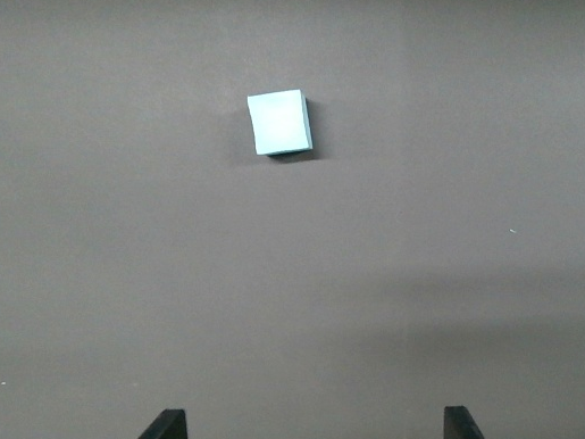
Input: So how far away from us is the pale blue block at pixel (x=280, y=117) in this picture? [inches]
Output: 18.6
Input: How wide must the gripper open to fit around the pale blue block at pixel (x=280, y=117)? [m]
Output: 0.060
